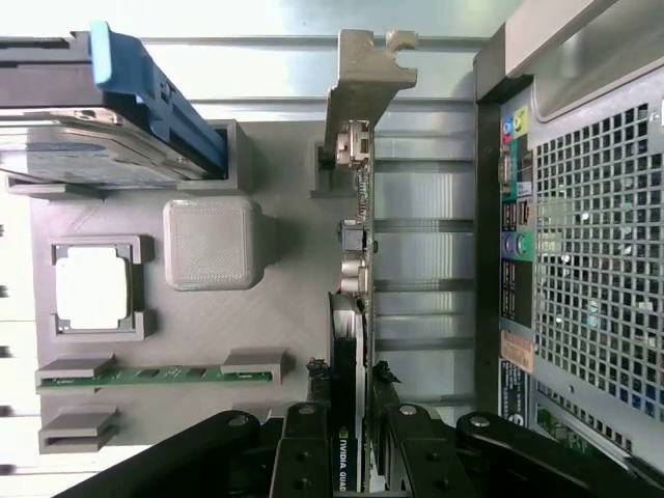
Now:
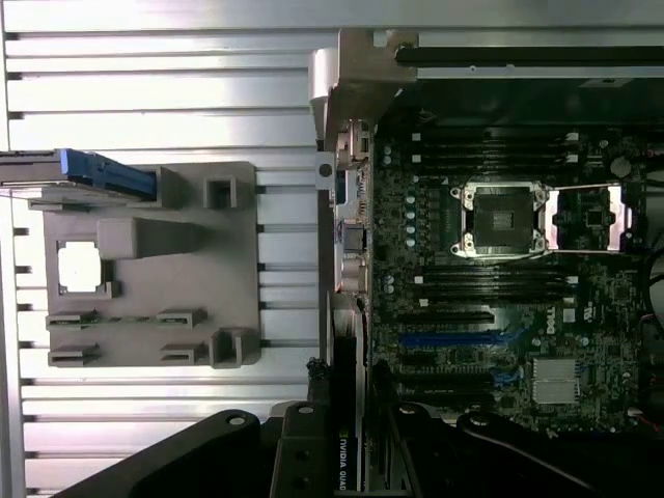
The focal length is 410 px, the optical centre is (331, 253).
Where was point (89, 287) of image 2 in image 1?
[108, 322]
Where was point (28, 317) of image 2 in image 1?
[5, 370]
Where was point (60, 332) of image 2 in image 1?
[59, 396]
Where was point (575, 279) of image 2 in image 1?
out of view
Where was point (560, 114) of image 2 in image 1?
out of view
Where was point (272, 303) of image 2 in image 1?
[393, 341]
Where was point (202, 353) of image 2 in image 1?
hidden
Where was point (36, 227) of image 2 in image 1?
[18, 224]
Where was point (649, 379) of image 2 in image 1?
out of view
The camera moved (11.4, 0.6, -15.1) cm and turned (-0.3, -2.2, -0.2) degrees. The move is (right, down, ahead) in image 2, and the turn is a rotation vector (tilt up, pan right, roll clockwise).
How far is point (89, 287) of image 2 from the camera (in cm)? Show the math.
Match in image 1: (108, 322)
Lens distortion: small
Without the rotation = (108, 322) rotated by (0.3, 2.2, 0.2) degrees = (128, 318)
Disparity in x = 128 - 89 = 39 px
Pixels from centre = 128 - 331 = -203 px
Depth = (focal length × move right - pixels from centre × move ahead) / disparity = (410 × 11.4 - (-203) × (-15.1)) / 39 = (4674 - 3065.3) / 39 = 1608.7 / 39 = 41.2 cm
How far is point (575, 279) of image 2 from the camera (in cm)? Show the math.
Match in image 1: out of view, so can't triangulate
Depth ≈ 38.2 cm
